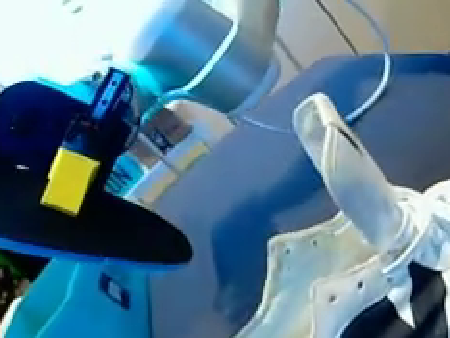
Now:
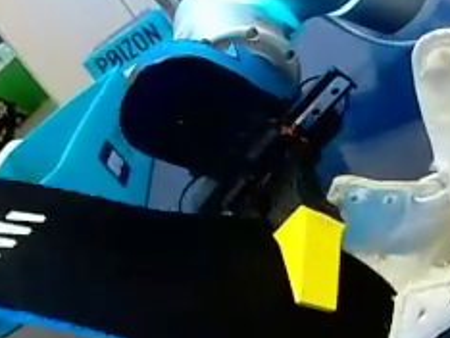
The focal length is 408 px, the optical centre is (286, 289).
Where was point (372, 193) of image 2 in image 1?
[299, 242]
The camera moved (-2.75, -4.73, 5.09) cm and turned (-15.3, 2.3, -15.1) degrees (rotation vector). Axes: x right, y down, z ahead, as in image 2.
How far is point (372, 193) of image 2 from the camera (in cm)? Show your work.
Match in image 1: (299, 242)
Lens distortion: too large to triangulate
Depth ≈ 18.1 cm
